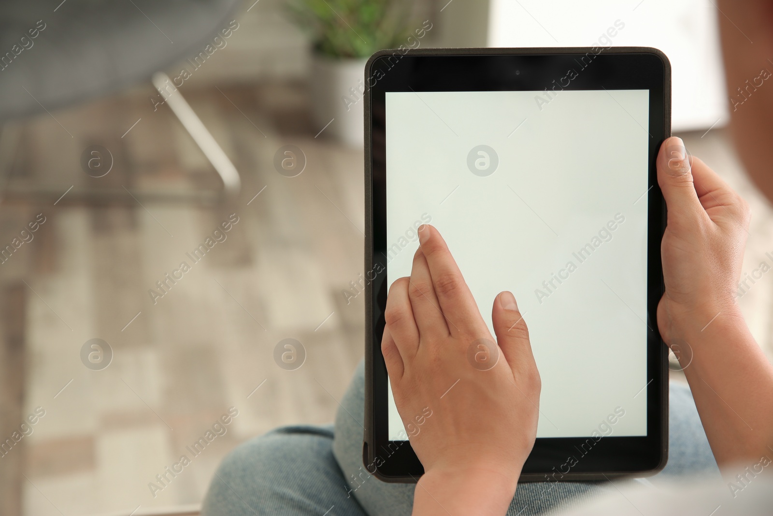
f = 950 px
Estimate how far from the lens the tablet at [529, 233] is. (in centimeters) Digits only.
54.1
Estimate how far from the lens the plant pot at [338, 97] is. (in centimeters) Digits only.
160.2
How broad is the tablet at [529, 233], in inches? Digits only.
6.7
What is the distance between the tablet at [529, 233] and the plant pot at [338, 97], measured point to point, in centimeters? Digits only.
110.3
